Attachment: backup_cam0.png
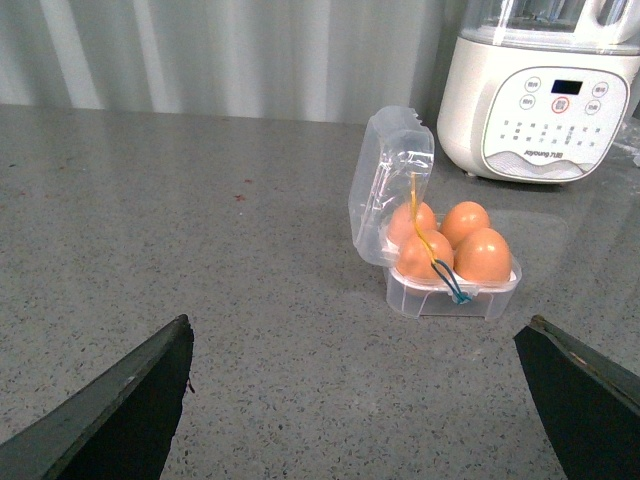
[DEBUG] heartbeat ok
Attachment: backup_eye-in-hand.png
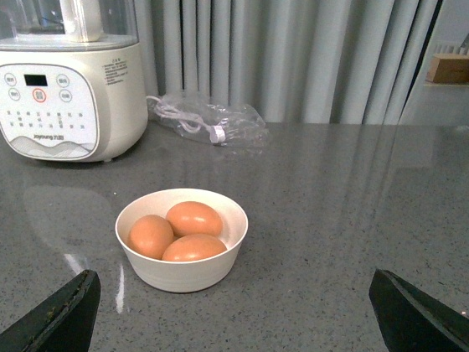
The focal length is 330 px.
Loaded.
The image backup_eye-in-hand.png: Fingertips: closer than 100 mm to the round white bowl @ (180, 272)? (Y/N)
N
